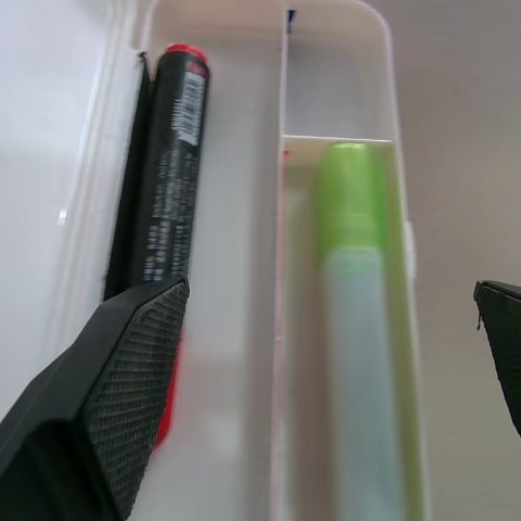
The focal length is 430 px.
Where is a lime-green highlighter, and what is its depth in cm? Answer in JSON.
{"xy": [350, 189], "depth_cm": 14.3}
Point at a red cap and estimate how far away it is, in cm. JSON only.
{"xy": [178, 48], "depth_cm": 15.9}
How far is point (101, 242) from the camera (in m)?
0.141
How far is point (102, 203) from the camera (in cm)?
14.5
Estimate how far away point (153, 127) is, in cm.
14.7
